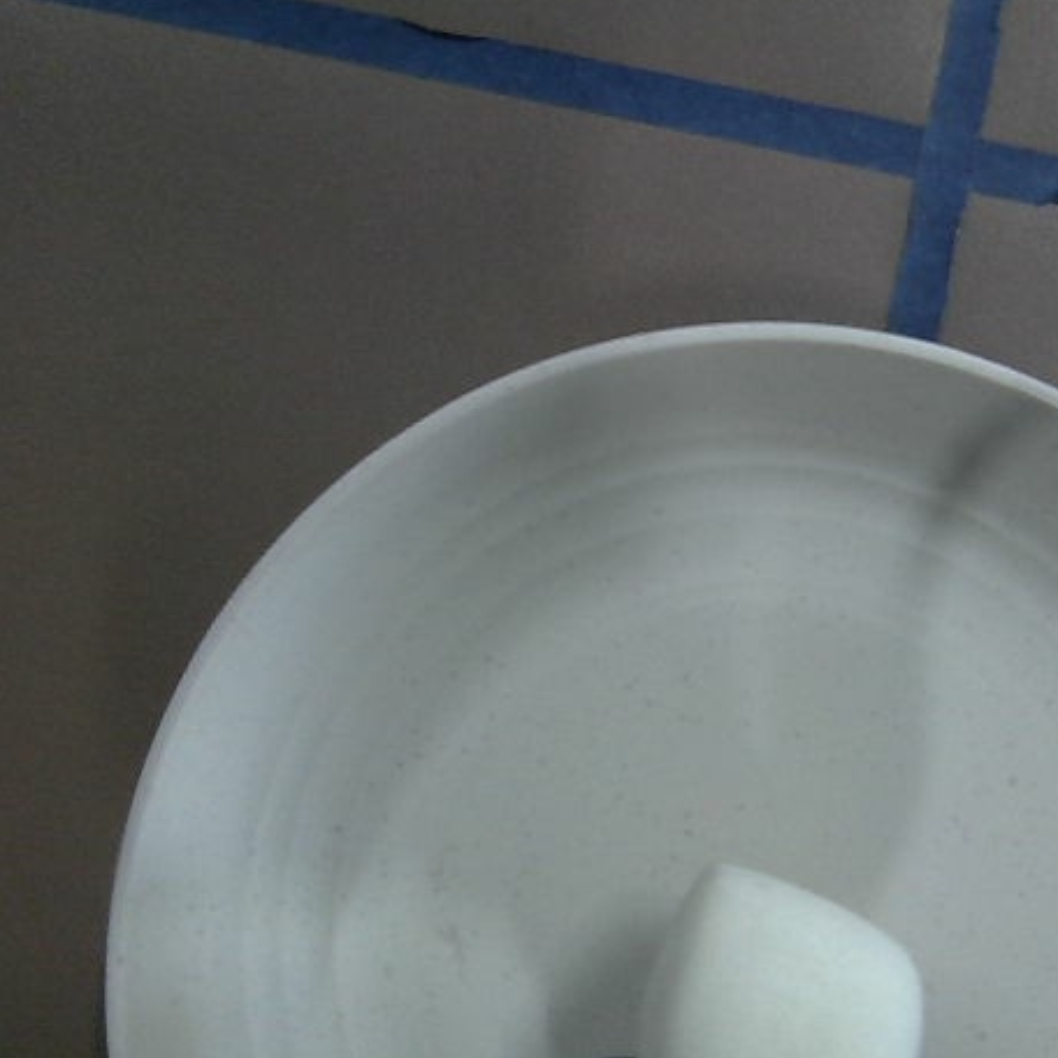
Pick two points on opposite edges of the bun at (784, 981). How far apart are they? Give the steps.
Physical span: about 3.8 cm
Edges: (648, 981), (919, 981)
Span in the image = 919 - 648 = 271 px
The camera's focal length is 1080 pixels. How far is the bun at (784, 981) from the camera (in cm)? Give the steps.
Distance = focal length * physical span / span in the image = 1080 * 3.8 / 271 = 15.1 cm
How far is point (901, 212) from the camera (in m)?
0.196
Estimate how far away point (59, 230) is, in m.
0.198
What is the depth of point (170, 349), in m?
0.196
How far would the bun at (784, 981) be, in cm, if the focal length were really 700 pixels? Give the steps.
Distance = focal length * physical span / span in the image = 700 * 3.8 / 271 = 9.8 cm
